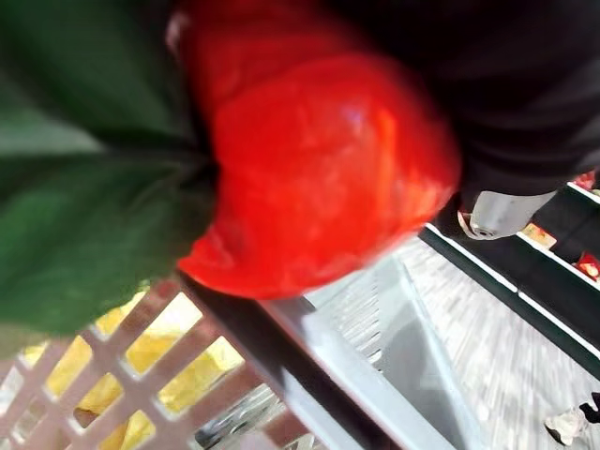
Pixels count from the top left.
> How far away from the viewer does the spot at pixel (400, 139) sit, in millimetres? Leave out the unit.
57
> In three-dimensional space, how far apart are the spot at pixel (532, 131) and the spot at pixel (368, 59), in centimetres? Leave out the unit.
3.7
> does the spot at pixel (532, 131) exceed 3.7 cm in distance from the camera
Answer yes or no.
yes
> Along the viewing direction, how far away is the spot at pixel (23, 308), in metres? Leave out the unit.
0.051
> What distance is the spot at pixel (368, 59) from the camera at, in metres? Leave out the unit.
0.054
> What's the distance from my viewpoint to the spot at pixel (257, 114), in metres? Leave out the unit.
0.054
